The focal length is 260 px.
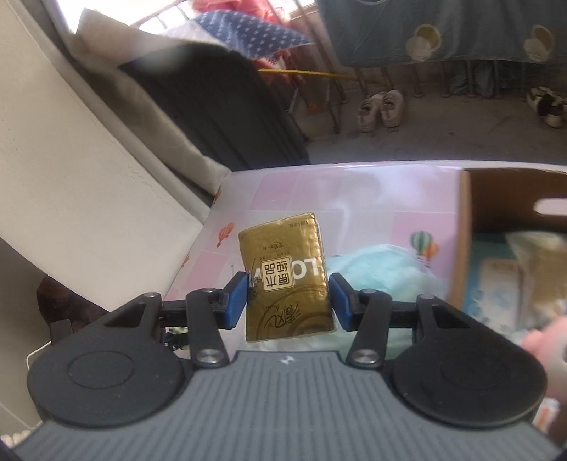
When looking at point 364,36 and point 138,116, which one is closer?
point 138,116

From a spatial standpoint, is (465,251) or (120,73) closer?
(465,251)

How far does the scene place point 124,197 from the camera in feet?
1.52

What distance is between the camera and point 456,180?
0.35m

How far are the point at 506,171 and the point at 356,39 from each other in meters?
1.14

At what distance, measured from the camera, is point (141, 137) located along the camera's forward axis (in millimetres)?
495

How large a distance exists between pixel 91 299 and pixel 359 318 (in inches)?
21.32

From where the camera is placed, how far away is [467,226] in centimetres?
20.5

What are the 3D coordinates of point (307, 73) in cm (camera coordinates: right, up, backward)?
(10.5, 74.6, -123.2)

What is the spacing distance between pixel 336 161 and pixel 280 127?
36.1 cm

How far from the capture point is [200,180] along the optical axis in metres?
0.62

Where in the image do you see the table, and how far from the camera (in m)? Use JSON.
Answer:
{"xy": [355, 192], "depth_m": 0.444}

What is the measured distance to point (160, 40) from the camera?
385 millimetres

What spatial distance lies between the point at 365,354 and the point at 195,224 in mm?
607

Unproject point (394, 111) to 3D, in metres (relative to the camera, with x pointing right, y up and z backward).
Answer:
(0.501, 0.491, -1.094)

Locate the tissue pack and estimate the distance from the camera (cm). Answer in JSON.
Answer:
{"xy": [285, 277], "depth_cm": 12.6}

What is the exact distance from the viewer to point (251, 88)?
0.78 metres

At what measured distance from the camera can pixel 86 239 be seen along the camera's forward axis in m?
0.40

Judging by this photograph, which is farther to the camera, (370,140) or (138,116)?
(370,140)
